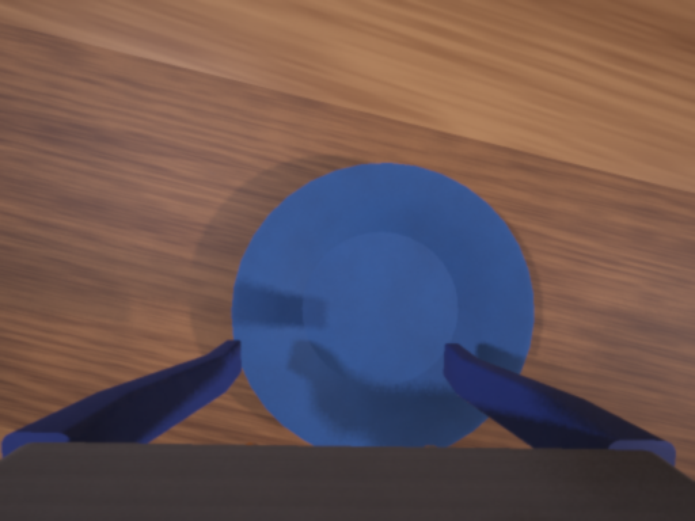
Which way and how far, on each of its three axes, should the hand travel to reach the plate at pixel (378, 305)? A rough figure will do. Right: 2 centimetres, up: 1 centimetre, forward: 4 centimetres
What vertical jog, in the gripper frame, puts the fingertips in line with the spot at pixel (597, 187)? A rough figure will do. Up: 7 centimetres
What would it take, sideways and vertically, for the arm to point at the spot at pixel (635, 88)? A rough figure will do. Right: 15 centimetres, up: 12 centimetres
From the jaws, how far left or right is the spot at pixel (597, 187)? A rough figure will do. Right: 13 centimetres
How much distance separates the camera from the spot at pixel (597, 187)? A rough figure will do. 19 centimetres
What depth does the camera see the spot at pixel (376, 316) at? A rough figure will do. 19 centimetres
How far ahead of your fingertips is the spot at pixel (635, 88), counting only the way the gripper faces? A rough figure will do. 5 centimetres
